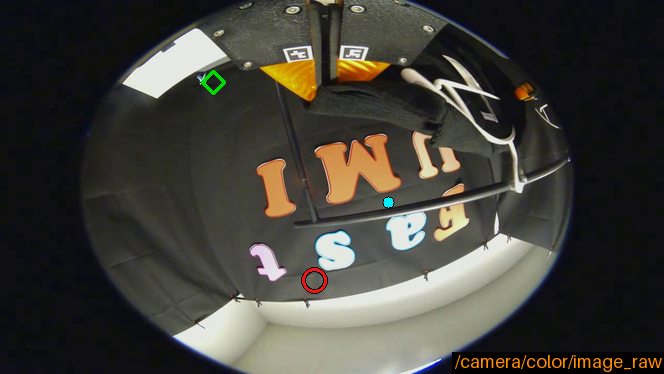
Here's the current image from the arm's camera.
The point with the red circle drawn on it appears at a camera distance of nine hundred twenty-one millimetres.
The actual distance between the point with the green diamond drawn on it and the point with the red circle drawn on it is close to one thousand seven hundred sixty-one millimetres.
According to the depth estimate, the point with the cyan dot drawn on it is eight hundred forty-seven millimetres from the camera.
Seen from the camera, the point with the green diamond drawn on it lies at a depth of seven hundred fifty-six millimetres.
